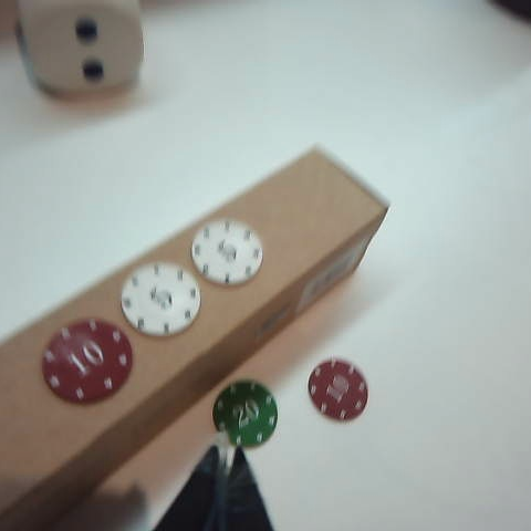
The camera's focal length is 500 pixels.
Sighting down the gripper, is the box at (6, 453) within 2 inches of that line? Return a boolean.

false

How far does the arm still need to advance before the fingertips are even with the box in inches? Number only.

3.1

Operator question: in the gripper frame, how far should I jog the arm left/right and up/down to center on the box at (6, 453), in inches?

4.0 to the left, 3.4 down

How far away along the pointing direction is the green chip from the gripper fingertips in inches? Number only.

6.0

